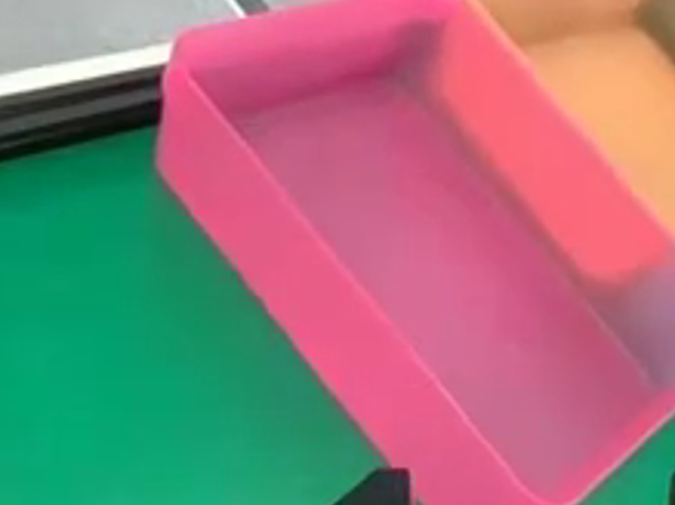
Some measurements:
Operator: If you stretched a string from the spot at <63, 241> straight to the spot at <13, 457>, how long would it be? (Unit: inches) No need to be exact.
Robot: 4 in.
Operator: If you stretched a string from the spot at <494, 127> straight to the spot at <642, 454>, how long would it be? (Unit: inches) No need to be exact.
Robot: 8 in.
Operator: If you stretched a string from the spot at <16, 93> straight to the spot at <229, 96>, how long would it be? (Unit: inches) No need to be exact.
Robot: 4 in.
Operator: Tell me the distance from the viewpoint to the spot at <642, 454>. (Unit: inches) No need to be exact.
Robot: 19 in.
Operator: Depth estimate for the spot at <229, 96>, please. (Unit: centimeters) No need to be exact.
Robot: 49 cm.
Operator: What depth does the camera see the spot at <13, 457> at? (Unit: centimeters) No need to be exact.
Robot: 37 cm.
